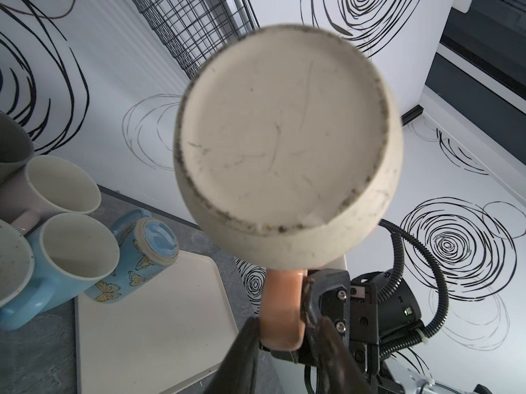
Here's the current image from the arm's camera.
[request] To get farther from the handle at x=27, y=220, which way should the gripper slide sideways in the camera's view, right or left?
(A) right (B) left
[reply] (A)
[request] Supposing the image were spun a quarter turn four times, would the handle at x=27, y=220 lie to the right or left of the butterfly cup at x=147, y=241?
(A) left (B) right
[reply] (A)
[request] If the beige tray at x=154, y=341 were pushed directly away from the centre of the photo, which way would it move in the image, left or right?
(A) right (B) left
[reply] (B)
